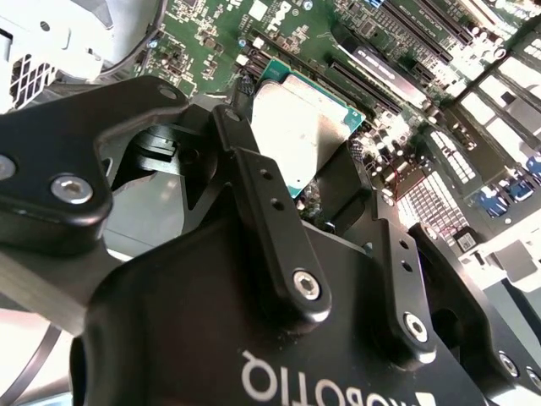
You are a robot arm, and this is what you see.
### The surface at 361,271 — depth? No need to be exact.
roughly 95 mm

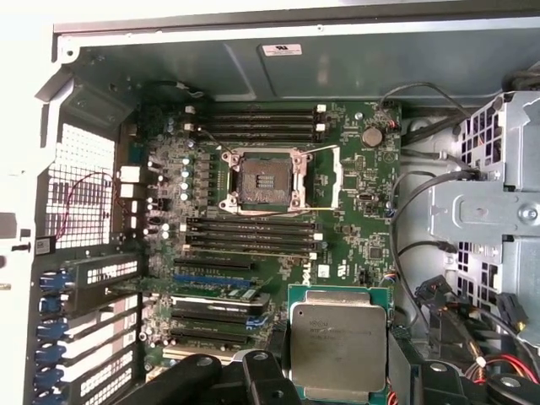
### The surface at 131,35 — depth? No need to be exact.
roughly 242 mm

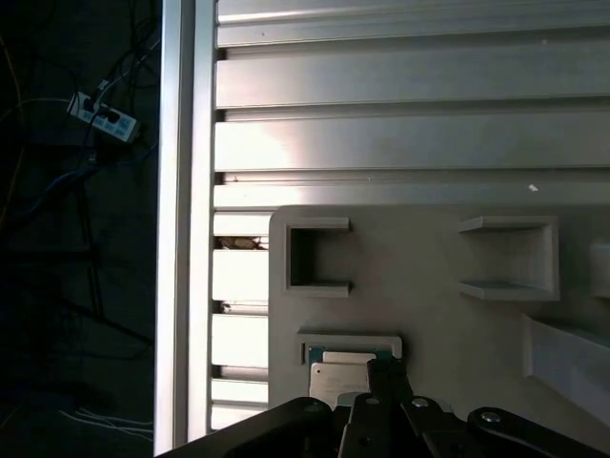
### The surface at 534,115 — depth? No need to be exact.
roughly 211 mm

